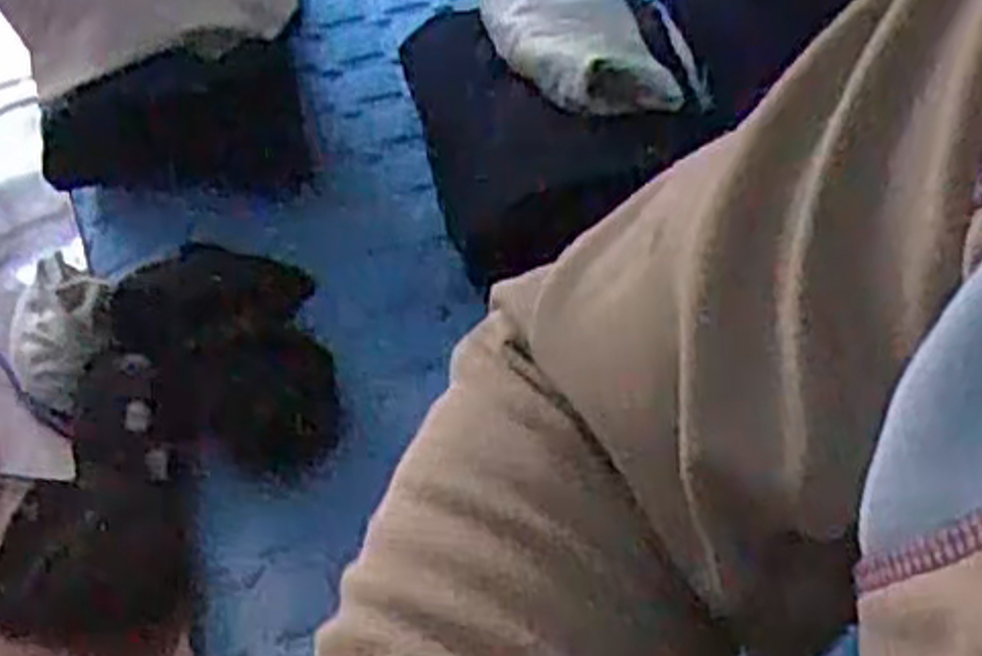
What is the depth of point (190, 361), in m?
0.698
